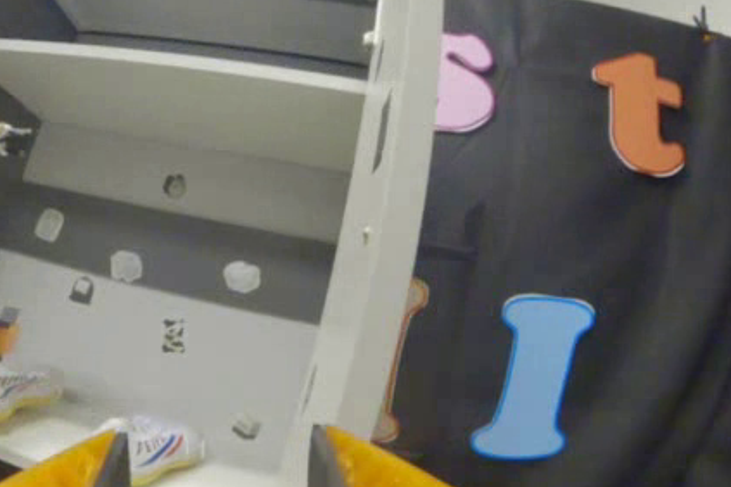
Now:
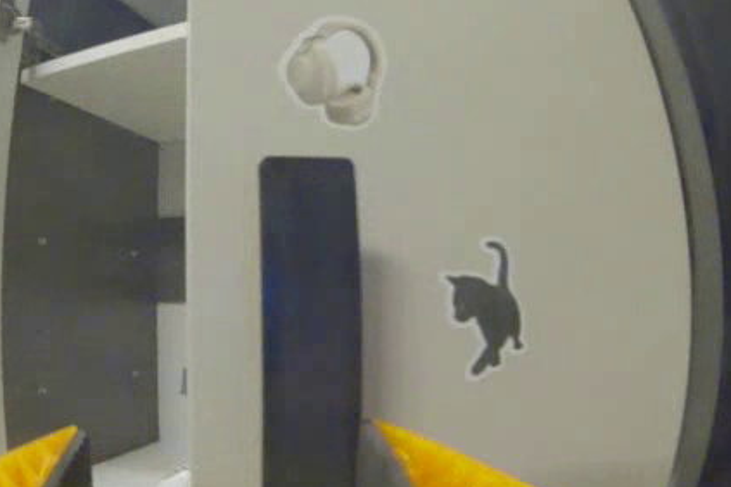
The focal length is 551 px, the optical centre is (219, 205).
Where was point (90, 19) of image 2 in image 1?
[24, 15]
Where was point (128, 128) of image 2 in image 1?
[26, 106]
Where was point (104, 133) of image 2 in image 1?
[5, 104]
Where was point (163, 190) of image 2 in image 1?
[34, 161]
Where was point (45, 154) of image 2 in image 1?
out of view
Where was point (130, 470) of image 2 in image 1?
out of view
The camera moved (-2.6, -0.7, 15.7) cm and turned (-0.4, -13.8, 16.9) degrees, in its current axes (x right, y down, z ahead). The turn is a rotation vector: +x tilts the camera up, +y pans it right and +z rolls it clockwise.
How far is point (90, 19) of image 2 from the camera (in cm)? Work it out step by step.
Match in image 1: (24, 15)
Lens distortion: too large to triangulate
Estimated depth ≈ 58.7 cm
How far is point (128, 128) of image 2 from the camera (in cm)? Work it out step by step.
Match in image 1: (26, 106)
Lens distortion: too large to triangulate
Estimated depth ≈ 65.9 cm
